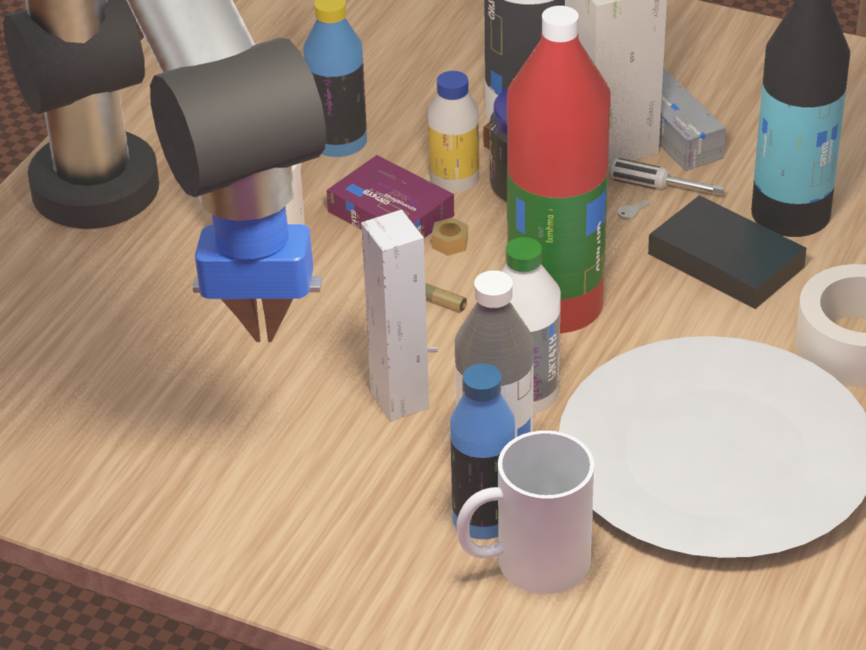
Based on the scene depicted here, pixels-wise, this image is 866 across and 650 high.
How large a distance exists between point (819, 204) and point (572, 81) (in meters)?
0.354

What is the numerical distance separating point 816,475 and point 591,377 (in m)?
0.215

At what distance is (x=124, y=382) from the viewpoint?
1.972m

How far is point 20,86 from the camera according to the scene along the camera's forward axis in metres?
2.091

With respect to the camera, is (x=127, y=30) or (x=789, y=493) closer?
(x=789, y=493)

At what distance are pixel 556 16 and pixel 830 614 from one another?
0.534 metres

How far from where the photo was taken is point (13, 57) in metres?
2.079

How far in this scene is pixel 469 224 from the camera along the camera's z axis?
2129 mm

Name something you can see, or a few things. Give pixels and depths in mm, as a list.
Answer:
- bottle [338,78]: 2154 mm
- battery [445,298]: 2029 mm

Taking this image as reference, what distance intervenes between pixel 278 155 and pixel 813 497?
53.5 cm

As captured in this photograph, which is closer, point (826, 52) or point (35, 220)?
point (826, 52)

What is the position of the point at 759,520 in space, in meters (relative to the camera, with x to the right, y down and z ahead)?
(0.267, 0.160, 1.817)

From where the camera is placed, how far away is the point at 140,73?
2.069 meters

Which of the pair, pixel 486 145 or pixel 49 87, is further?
pixel 486 145

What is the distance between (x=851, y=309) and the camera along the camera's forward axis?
6.589 ft

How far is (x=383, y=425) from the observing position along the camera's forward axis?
1922 millimetres

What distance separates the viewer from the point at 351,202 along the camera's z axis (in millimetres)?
2114

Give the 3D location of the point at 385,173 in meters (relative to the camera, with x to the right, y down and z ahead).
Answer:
(-0.046, -0.146, 2.146)
